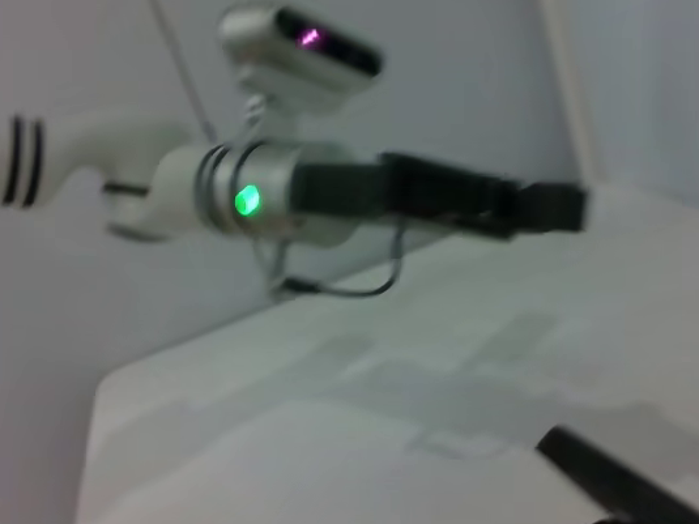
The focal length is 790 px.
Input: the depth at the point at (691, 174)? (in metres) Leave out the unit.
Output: 0.734
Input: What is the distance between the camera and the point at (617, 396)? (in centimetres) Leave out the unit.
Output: 51.3
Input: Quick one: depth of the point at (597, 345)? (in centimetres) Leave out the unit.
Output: 57.5
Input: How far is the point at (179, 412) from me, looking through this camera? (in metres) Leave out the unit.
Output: 0.683
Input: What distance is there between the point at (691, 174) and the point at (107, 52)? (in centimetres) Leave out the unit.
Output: 53.8
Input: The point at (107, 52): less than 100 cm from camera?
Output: yes
